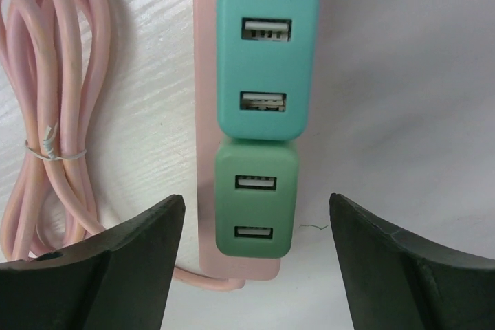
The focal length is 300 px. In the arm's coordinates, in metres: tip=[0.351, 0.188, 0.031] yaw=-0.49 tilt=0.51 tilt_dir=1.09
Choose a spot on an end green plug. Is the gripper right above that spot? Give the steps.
End green plug: at (256, 207)
Going straight down, the gripper lands at: (255, 199)
Error right in the picture ~ 0.001 m
Error up in the picture ~ 0.024 m (measured in the arm's xy plane; from this camera angle, the point appears below the landing spot)
Picture right, in the arm's axes = (cos(yaw), sin(yaw)) = (cos(-0.49), sin(-0.49)) = (0.882, -0.471)
Picture up, in the arm's axes = (-sin(yaw), cos(yaw)) = (0.471, 0.882)
Move = error right * picture right + error up * picture up = 0.001 * (0.882, -0.471) + 0.024 * (0.471, 0.882) = (0.012, 0.021) m
Target = tip + move = (0.351, 0.188) + (0.012, 0.021) = (0.363, 0.209) m
Length of the move = sqrt(0.012**2 + 0.021**2) = 0.024 m
Lined up (within 0.02 m)? 0.024 >= 0.02, so no
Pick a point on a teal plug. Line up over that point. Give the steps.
Teal plug: at (264, 65)
Going straight down, the gripper lands at: (255, 199)
Error right in the picture ~ 0.003 m
Error up in the picture ~ 0.066 m
Picture right, in the arm's axes = (cos(yaw), sin(yaw)) = (cos(-0.49), sin(-0.49)) = (0.882, -0.471)
Picture up, in the arm's axes = (-sin(yaw), cos(yaw)) = (0.471, 0.882)
Move = error right * picture right + error up * picture up = 0.003 * (0.882, -0.471) + 0.066 * (0.471, 0.882) = (0.034, 0.057) m
Target = tip + move = (0.351, 0.188) + (0.034, 0.057) = (0.385, 0.245) m
Length of the move = sqrt(0.034**2 + 0.057**2) = 0.066 m
Lined up before moving (within 0.02 m)? 0.066 >= 0.02, so no
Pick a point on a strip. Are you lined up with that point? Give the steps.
Strip: at (205, 207)
Going straight down, the gripper lands at: (255, 199)
Error right in the picture ~ -0.025 m
Error up in the picture ~ -0.003 m
Picture right, in the arm's axes = (cos(yaw), sin(yaw)) = (cos(-0.49), sin(-0.49)) = (0.882, -0.471)
Picture up, in the arm's axes = (-sin(yaw), cos(yaw)) = (0.471, 0.882)
Move = error right * picture right + error up * picture up = -0.025 * (0.882, -0.471) + (-0.003) * (0.471, 0.882) = (-0.023, 0.009) m
Target = tip + move = (0.351, 0.188) + (-0.023, 0.009) = (0.328, 0.197) m
Length of the move = sqrt((-0.023)**2 + 0.009**2) = 0.025 m
Lined up (within 0.02 m)? 0.025 >= 0.02, so no
